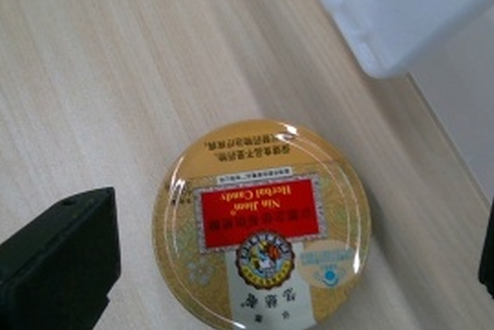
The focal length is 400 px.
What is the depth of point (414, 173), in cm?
15.3
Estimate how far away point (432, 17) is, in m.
0.091
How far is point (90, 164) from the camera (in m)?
0.155
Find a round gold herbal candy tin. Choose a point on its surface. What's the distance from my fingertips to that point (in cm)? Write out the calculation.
Where the fingertips would meet: at (290, 204), depth ~ 11.2 cm
Round gold herbal candy tin: at (260, 219), depth ~ 12.7 cm
Ahead = object depth - fingertip depth = 12.7 - 11.2 = 1.5 cm
Right of the fingertips ~ -0.8 cm
Down from the fingertips ~ 0.6 cm
Distance = sqrt(ahead**2 + right**2 + down**2) = sqrt(1.5**2 + (-0.8)**2 + 0.6**2) = 1.8 cm
